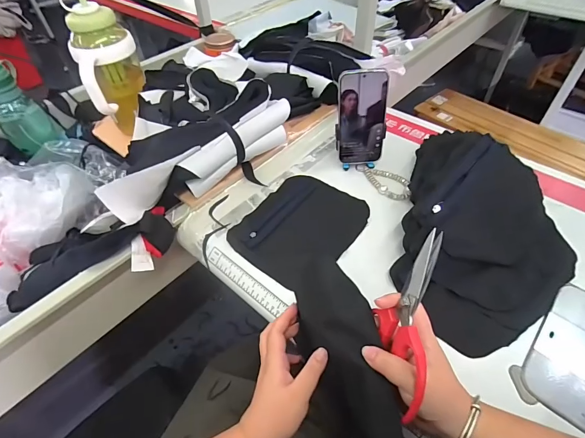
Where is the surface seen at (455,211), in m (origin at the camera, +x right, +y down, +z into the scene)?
(0.219, -0.010, 0.456)

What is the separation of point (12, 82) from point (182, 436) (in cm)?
77.7

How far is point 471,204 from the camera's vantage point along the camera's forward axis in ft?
1.481

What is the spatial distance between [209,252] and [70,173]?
30.5cm

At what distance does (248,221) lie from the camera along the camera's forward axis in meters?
0.564

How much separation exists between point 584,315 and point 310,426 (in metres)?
0.394

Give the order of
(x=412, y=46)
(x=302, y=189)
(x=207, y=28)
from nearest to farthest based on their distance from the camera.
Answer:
(x=302, y=189) < (x=412, y=46) < (x=207, y=28)

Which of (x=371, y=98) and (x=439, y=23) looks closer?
(x=371, y=98)

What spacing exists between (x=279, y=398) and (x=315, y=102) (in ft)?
2.003

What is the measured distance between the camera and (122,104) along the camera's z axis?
672 millimetres

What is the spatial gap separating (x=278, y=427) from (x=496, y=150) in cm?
46.9

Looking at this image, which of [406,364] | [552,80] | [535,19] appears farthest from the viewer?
[552,80]

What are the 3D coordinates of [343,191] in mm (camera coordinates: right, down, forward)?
(91, -48, 603)

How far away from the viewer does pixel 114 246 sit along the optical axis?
0.518 m

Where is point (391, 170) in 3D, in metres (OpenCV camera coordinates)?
(0.183, -0.090, 0.625)

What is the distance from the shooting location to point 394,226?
54.2 centimetres

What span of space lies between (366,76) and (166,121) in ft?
1.099

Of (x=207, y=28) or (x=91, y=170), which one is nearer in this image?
(x=91, y=170)

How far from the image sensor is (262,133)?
612 mm

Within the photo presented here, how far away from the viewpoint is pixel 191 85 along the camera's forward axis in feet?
1.940

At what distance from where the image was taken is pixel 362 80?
21.12 inches

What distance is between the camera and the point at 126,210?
54.1 cm

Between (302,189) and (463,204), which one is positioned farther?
(302,189)
